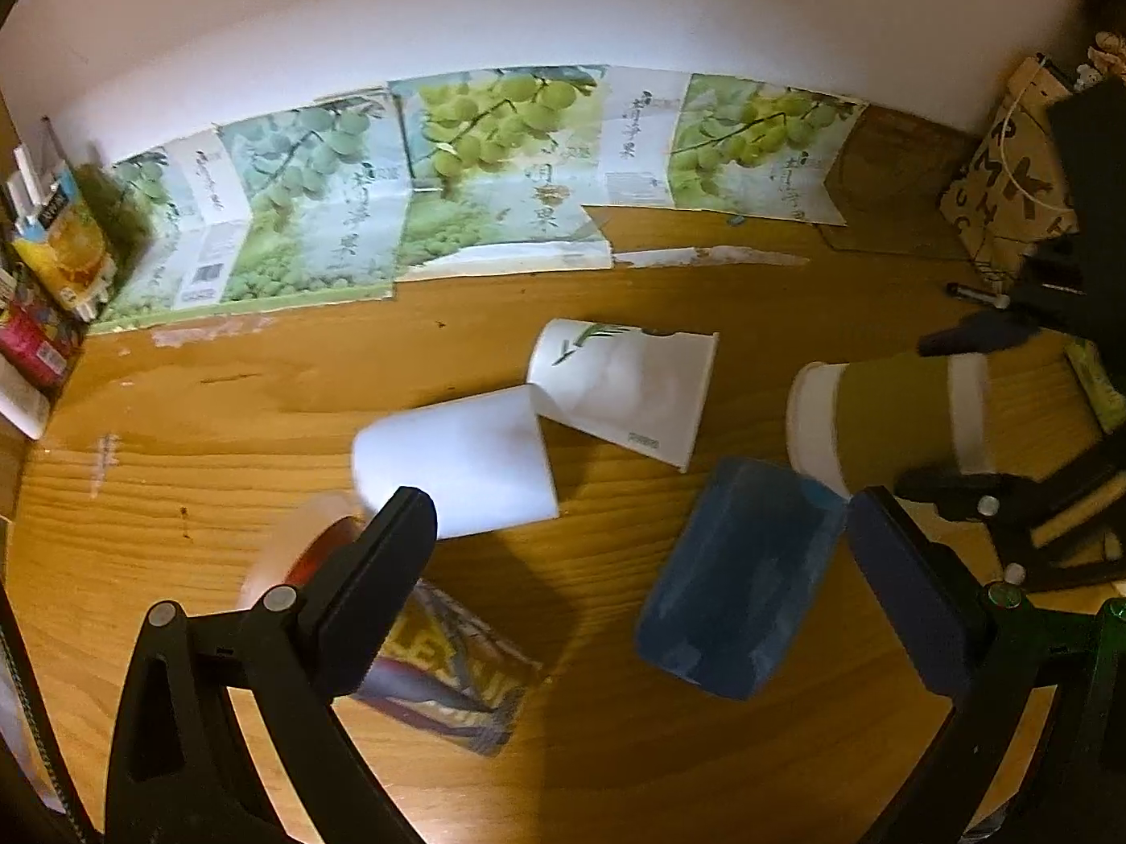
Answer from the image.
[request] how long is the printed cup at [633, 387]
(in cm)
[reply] 8.5 centimetres
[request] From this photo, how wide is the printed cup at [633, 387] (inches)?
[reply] 2.2 inches
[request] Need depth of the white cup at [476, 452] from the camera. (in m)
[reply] 0.200 metres
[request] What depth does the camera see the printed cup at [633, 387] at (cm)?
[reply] 22.5 centimetres
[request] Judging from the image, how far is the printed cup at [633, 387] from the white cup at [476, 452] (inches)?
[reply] 3.0 inches
